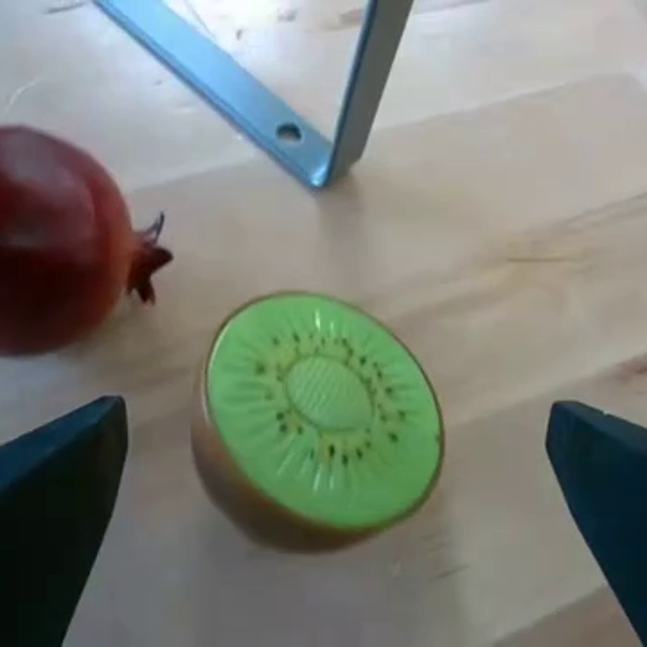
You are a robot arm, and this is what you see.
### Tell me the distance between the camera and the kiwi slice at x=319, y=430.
I'd estimate 0.102 meters.

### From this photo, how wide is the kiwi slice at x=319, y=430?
About 0.047 meters, judging by the image.

